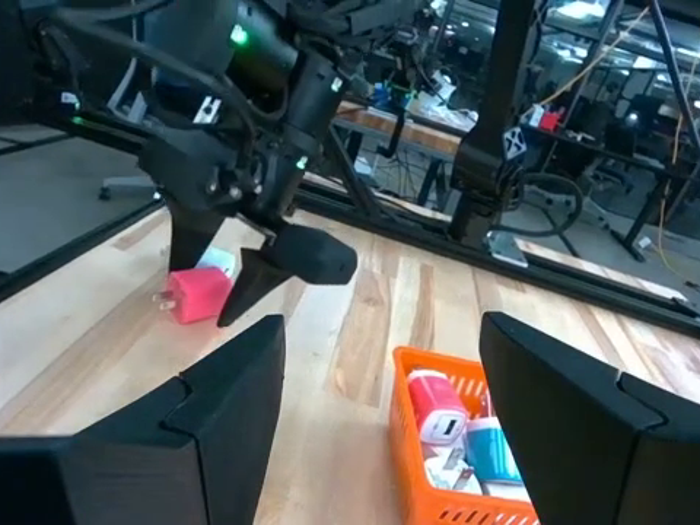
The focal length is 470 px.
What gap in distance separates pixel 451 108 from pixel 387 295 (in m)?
1.57

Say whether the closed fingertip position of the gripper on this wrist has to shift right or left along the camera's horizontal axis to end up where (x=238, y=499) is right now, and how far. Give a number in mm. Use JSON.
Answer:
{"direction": "left", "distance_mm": 28}

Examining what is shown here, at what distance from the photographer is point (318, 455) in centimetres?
29.5

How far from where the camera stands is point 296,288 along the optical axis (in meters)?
0.46

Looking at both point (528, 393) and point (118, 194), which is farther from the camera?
point (118, 194)

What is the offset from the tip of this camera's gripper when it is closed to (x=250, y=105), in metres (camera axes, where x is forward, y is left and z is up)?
(0.188, 0.073, 0.116)

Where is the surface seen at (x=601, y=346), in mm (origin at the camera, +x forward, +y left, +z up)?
(539, -286, -95)

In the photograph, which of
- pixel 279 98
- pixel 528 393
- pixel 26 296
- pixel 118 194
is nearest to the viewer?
pixel 528 393

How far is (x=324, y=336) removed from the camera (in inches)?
15.97

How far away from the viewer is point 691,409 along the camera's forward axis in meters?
0.06

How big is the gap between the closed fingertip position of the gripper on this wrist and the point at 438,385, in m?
0.19

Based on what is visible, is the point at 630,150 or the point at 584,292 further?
the point at 630,150

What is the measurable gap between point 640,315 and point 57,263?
0.68 meters

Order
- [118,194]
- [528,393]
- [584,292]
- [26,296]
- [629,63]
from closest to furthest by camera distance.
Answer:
1. [528,393]
2. [26,296]
3. [584,292]
4. [118,194]
5. [629,63]

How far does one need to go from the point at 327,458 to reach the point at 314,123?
0.22 meters

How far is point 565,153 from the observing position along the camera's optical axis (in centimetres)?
370.6

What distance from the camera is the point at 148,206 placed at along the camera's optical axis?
20.69 inches

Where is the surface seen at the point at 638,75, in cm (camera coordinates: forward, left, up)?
(353.9, -216.7, 141.0)

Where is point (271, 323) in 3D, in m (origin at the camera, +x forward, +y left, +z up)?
(0.100, 0.016, -0.013)

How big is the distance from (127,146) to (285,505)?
57.0 centimetres

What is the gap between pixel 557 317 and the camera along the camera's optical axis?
0.57 metres

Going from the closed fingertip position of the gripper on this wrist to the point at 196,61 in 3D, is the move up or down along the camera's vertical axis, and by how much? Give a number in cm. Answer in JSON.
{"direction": "up", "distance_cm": 12.6}

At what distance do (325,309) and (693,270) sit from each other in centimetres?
420.3

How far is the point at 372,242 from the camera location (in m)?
0.61

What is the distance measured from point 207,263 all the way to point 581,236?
3818mm

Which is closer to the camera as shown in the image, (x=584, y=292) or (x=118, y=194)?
(x=584, y=292)

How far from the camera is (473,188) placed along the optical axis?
0.61 m
